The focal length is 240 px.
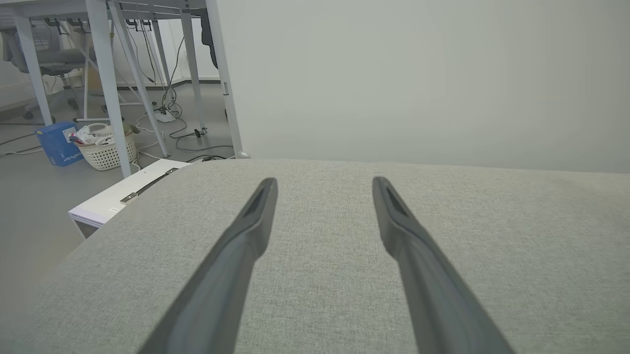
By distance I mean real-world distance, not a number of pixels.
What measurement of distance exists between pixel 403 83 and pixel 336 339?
0.56 m

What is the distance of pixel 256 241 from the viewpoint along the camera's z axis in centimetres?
7.7

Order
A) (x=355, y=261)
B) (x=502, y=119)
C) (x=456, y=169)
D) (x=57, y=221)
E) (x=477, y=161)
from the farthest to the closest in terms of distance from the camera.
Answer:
1. (x=57, y=221)
2. (x=477, y=161)
3. (x=502, y=119)
4. (x=456, y=169)
5. (x=355, y=261)

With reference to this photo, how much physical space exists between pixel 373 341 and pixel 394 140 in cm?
54.0

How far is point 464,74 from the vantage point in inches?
21.49

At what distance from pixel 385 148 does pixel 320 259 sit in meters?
0.48

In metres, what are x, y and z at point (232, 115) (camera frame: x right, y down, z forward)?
(-0.246, -0.157, 0.709)

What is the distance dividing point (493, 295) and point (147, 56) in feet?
9.72

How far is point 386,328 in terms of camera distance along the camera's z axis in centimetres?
19.6

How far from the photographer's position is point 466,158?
0.64 metres

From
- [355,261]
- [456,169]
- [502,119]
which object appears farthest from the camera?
[502,119]

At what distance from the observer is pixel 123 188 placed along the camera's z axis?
742mm

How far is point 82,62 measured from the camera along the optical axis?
6.247ft

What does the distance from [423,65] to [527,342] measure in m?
0.54

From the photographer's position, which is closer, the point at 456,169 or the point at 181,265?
the point at 181,265

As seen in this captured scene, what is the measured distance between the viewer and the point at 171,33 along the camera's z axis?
2380 mm

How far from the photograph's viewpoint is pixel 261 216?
0.08 meters

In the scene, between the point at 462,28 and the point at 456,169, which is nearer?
the point at 456,169

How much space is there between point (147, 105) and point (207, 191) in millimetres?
1129

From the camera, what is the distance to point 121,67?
97.98 inches

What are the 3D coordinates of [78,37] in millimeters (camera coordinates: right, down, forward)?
(-1936, -1067, 1848)

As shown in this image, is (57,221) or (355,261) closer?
(355,261)

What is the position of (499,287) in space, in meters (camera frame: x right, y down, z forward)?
(0.173, 0.113, 0.220)
